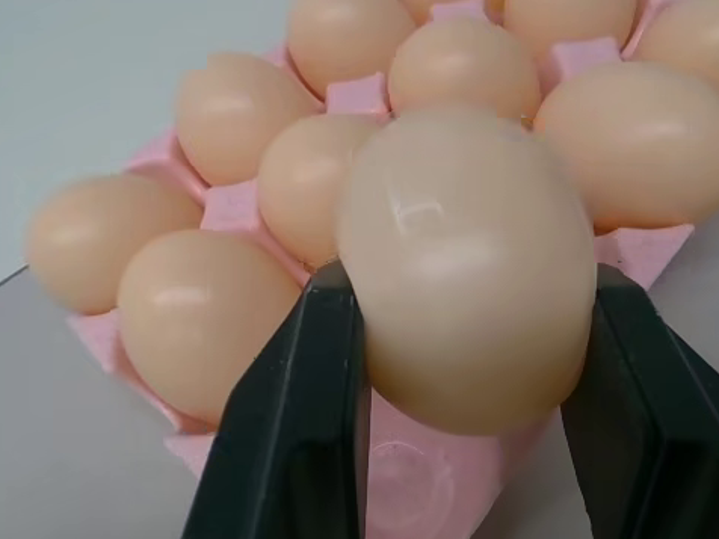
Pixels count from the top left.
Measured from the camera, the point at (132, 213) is 14.6 centimeters away.
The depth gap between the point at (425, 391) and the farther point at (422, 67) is 6.7 centimeters.
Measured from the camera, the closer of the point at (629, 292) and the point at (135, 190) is the point at (629, 292).
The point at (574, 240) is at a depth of 7.7 centimeters.
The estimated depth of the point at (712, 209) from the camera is 12.0 centimeters.
